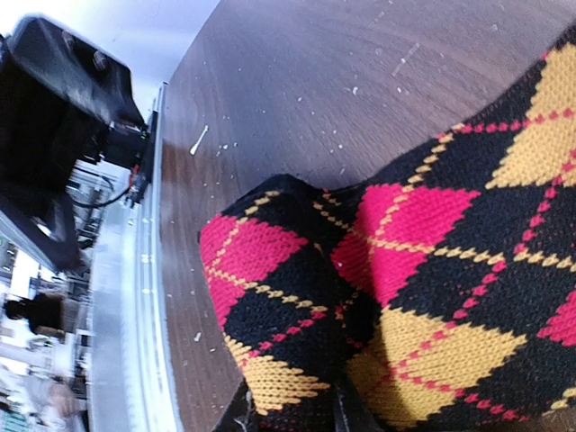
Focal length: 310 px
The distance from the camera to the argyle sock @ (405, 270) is 3.0 inches.
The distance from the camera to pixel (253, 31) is 9.7 inches.
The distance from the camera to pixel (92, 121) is 5.4 inches.
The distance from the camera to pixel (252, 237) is 3.2 inches.
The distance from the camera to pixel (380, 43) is 4.8 inches.
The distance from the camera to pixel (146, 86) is 22.7 inches.
